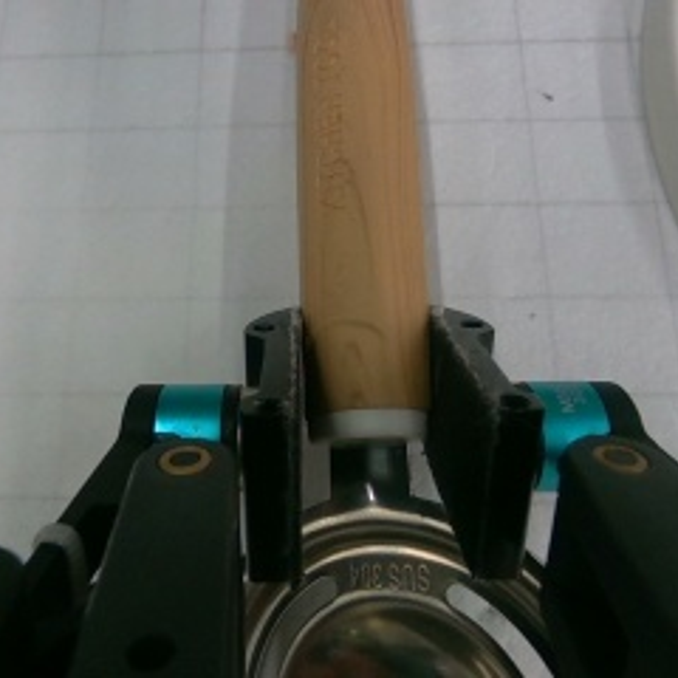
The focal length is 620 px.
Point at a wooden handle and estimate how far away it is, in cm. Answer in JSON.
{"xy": [360, 151], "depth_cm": 9.5}
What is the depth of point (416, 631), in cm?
8.3
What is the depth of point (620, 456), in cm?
6.6
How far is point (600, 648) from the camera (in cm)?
6.0
